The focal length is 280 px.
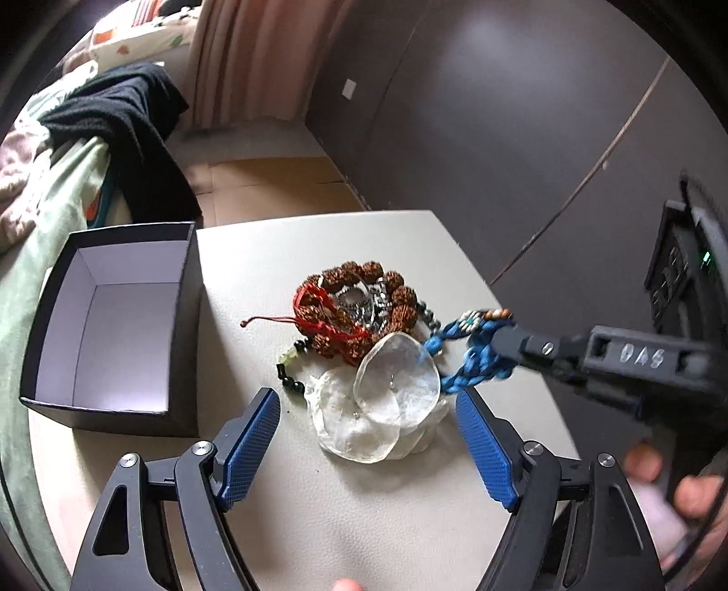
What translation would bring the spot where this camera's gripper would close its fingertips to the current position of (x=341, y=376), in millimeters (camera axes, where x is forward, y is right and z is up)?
(38, -15, -2)

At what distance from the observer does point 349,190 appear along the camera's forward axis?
3.556 ft

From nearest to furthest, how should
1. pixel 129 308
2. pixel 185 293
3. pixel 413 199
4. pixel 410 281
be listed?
1. pixel 185 293
2. pixel 129 308
3. pixel 410 281
4. pixel 413 199

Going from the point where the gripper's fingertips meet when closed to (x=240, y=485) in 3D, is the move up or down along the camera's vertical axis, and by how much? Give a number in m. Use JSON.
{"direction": "down", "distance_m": 0.017}

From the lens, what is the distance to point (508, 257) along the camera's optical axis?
596 mm

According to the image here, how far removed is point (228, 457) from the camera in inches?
2.71

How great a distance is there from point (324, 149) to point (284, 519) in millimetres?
1452

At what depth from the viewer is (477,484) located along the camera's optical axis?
16.8 cm

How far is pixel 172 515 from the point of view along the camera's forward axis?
98 millimetres

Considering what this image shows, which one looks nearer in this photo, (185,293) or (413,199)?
(185,293)

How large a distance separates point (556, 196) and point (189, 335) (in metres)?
0.644

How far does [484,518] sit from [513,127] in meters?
0.712

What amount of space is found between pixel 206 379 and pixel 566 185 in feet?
2.144

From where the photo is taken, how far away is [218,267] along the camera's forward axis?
0.196m

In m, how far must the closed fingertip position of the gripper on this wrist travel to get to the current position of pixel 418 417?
0.047

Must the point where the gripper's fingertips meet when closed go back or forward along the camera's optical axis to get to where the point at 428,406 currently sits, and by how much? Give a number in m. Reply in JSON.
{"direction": "forward", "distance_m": 0.026}

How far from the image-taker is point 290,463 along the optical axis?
0.144 m

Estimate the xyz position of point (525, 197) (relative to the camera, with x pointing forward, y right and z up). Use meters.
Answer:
(0.512, 0.356, 0.264)

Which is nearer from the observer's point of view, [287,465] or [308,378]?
[287,465]

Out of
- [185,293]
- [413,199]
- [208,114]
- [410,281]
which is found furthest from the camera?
[208,114]

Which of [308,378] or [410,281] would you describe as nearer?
[308,378]

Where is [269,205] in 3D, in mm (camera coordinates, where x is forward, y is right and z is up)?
(893, -342, 389)

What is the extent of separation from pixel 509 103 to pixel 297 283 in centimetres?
65.8

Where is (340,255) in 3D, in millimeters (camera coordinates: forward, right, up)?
(242, -23, 53)

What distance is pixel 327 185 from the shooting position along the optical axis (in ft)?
3.473

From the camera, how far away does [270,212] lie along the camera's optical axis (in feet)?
2.863

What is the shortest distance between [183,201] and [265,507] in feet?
2.715
